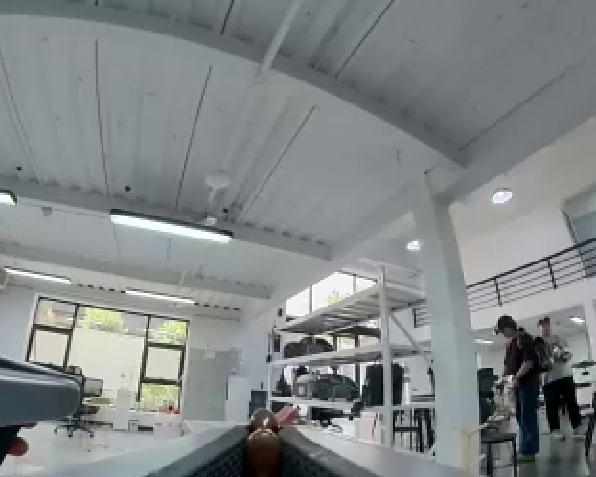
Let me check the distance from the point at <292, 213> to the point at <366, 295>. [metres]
It's about 1.33 m.
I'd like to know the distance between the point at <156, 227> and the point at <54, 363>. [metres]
Around 4.69 m.
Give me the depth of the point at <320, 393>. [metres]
2.47 m, roughly.
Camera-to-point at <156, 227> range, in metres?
The point at <156, 227> sits about 2.60 m away.
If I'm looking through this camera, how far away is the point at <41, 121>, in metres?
The camera is 1.83 m from the point at <41, 121>.
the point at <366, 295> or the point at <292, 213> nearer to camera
The point at <366, 295> is nearer.
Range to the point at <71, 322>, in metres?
4.77 m from the camera.
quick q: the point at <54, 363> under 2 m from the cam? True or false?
False.
